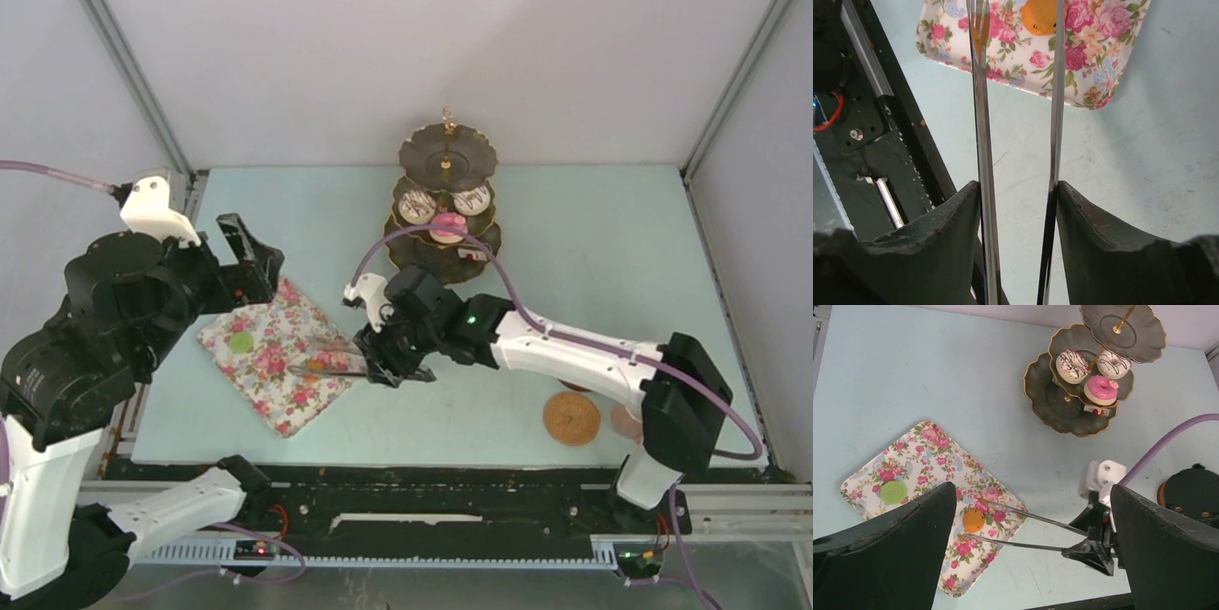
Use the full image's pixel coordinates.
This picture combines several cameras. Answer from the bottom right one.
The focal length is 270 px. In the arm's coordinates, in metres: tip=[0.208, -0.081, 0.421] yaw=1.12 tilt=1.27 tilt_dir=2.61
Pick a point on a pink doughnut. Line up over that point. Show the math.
Pink doughnut: at (1100, 389)
Where the gripper would land: (976, 545)
Error right in the image ≈ 0.208 m
Error up in the image ≈ 0.286 m
Image right, in the arm's axes = (cos(yaw), sin(yaw)) = (cos(1.12), sin(1.12)) = (0.436, 0.900)
Image up, in the arm's axes = (-sin(yaw), cos(yaw)) = (-0.900, 0.436)
Move = error right × image right + error up × image up = 0.208 × (0.436, 0.900) + 0.286 × (-0.900, 0.436) = (-0.167, 0.312) m
New position = tip + move = (0.208, -0.081) + (-0.167, 0.312) = (0.041, 0.231) m
Length of the move = √((-0.167)² + 0.312²) = 0.354 m
Already lined up (within 0.02 m)? 0.354 ≥ 0.02, so no
